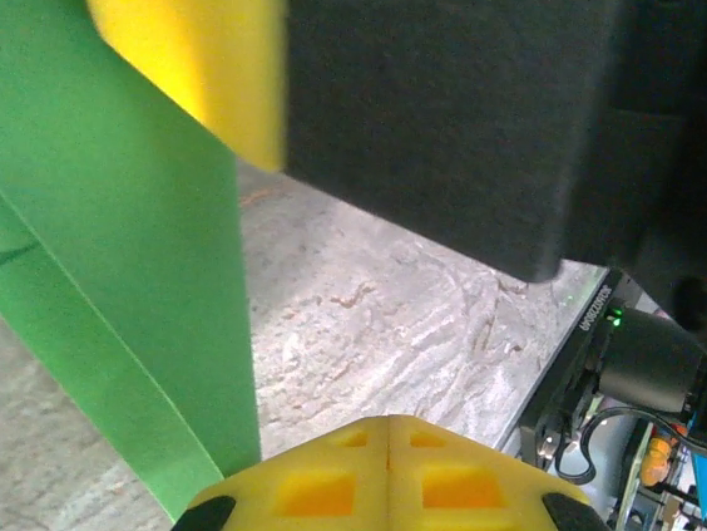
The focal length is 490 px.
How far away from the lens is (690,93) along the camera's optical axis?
0.053 meters

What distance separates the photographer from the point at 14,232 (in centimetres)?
7.4

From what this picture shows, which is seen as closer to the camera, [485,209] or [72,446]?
[485,209]

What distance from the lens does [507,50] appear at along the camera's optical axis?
0.045m

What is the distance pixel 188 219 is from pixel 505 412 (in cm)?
20.7

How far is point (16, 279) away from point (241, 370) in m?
0.046

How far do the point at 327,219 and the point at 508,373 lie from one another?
0.157m

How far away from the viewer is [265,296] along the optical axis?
0.355 feet

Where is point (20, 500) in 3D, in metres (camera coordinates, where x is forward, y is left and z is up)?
(0.082, 0.054, -0.038)

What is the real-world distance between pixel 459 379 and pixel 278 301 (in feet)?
0.354

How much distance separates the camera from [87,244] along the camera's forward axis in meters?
0.078

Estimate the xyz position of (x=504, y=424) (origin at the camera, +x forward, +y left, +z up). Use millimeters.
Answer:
(251, -78, -82)

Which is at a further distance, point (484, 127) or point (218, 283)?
point (218, 283)

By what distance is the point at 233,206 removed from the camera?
0.097 m

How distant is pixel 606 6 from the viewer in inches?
1.67

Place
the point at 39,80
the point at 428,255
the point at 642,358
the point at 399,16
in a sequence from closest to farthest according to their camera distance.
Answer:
the point at 399,16 < the point at 39,80 < the point at 428,255 < the point at 642,358

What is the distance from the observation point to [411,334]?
0.158m

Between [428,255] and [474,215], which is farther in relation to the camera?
[428,255]

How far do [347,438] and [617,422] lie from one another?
547 millimetres

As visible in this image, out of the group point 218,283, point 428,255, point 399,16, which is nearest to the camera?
point 399,16

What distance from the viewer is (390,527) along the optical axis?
5.7 cm

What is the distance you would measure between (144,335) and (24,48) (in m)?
0.047

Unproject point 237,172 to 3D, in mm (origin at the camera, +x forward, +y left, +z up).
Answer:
(96, 22, 18)
